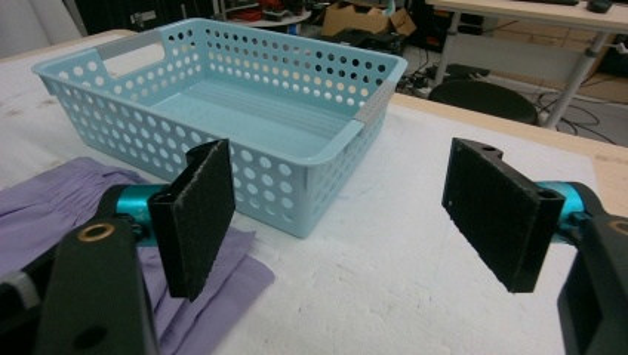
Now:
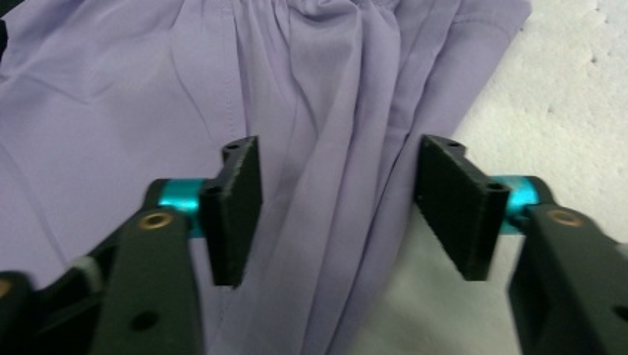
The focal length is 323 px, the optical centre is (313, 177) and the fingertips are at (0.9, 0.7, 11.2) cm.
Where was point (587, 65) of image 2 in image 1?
[295, 313]
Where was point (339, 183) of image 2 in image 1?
out of view
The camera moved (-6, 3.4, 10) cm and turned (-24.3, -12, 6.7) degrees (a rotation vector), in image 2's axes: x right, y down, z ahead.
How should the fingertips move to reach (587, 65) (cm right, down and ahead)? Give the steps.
Same point in image 1: (295, 313)
Lens distortion: small
With the camera's turn undone = (295, 313) rotated by (24.3, 12, -6.7) degrees = (370, 167)
Disparity in x = 370 − 587 = -217 px
Pixels from centre = 370 − 313 = 57 px
Depth = (focal length × move right − pixels from centre × move ahead) ÷ disparity = (323 × (-6) − 57 × 10) ÷ (-217) = (-1938 − 570) ÷ (-217) = -2508 ÷ (-217) = 11.6 cm
Right of the camera = (x − centre x) × depth ÷ focal length = (587 − 313) × 11.6 ÷ 323 = 9.8 cm
Down from the camera = (y − centre y) × depth ÷ focal length = (65 − 177) × 11.6 ÷ 323 = -4.0 cm
Offset = (right, down, depth) − fingertips = (9.8, -4.0, 11.6) − (0.9, 0.7, 11.2) = (8.9, -4.7, 0.4) cm
Would closing now pinch that exact spot? no
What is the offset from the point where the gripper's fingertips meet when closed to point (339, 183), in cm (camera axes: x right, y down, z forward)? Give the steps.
Same point in image 1: out of view, so can't triangulate
Estimated depth ≈ 9.1 cm
Right of the camera = (x − centre x) × depth ÷ focal length = (339 − 313) × 9.1 ÷ 323 = 0.7 cm
Down from the camera = (y − centre y) × depth ÷ focal length = (183 − 177) × 9.1 ÷ 323 = 0.2 cm
Offset = (right, down, depth) − fingertips = (0.7, 0.2, 9.1) − (0.9, 0.7, 11.2) = (-0.2, -0.5, -2.1) cm
Would closing now pinch that exact spot? maybe
